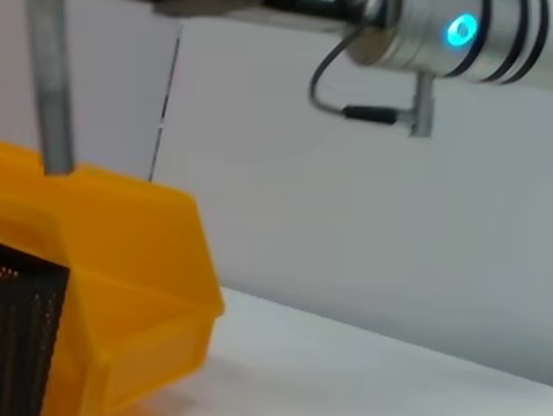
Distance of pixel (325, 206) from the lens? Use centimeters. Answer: 86.8 cm
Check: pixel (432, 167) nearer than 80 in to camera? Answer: yes
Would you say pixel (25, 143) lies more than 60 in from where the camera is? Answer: no
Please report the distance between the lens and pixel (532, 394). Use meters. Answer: 0.744 m
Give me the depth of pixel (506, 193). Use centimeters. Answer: 82.4 cm
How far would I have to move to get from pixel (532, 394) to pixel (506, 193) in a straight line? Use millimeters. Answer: 174 mm
